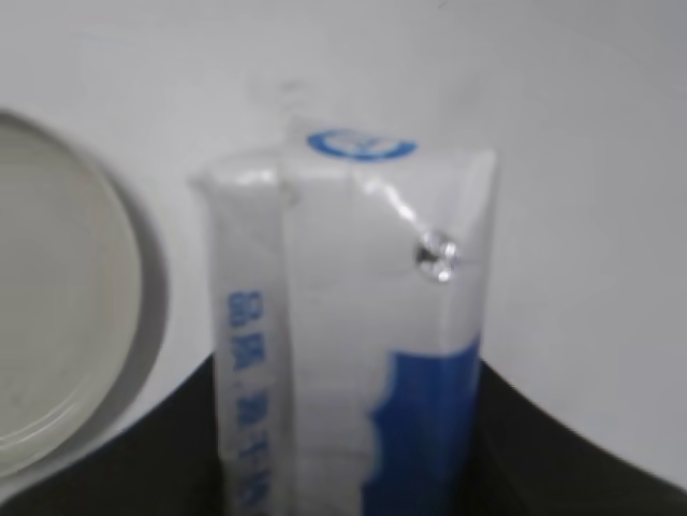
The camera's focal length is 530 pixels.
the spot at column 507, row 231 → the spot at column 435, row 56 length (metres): 0.118
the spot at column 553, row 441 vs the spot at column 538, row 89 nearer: spot at column 553, row 441
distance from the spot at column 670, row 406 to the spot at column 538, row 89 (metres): 0.202
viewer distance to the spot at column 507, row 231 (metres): 0.318
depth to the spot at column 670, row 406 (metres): 0.306
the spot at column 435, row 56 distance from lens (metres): 0.330
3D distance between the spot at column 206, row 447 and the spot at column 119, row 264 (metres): 0.267
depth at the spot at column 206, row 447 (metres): 0.068
